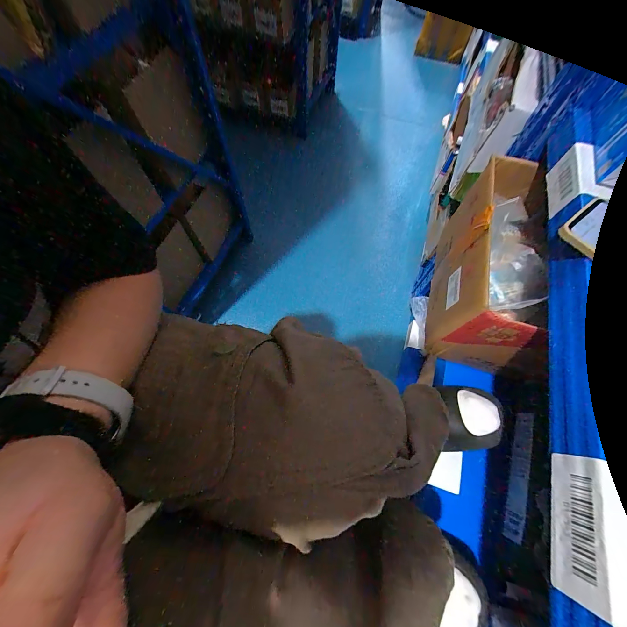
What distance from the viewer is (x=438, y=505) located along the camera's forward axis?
16.79 inches

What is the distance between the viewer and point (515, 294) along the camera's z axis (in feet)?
1.395

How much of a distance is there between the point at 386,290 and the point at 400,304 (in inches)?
2.99

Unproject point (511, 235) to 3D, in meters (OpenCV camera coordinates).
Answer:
(0.371, -0.146, 0.493)

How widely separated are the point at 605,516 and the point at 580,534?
25 mm

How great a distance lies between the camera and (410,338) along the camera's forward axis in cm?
83.7

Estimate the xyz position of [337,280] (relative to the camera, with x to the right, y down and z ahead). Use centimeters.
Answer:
(9.5, -13.5, 106.8)

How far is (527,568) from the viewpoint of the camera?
0.375 m

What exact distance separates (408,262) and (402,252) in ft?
0.221

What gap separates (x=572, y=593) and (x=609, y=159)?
44.6 centimetres

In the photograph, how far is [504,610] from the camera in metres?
0.365

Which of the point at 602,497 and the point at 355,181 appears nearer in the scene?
the point at 602,497

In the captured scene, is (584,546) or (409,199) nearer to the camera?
(584,546)

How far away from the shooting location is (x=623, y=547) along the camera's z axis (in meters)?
0.186

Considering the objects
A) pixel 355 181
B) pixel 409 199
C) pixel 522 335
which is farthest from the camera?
pixel 409 199

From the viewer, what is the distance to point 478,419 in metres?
0.412

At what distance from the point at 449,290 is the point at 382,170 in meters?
0.951

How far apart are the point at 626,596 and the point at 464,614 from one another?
24.4cm

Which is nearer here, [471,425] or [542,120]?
[471,425]

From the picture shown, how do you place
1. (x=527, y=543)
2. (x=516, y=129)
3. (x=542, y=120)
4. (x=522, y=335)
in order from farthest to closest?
(x=516, y=129), (x=542, y=120), (x=527, y=543), (x=522, y=335)

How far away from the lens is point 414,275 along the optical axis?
98.9 centimetres

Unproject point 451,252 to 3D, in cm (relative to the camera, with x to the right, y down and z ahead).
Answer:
(27.5, -12.2, 52.6)

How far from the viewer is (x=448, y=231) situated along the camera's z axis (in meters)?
0.582
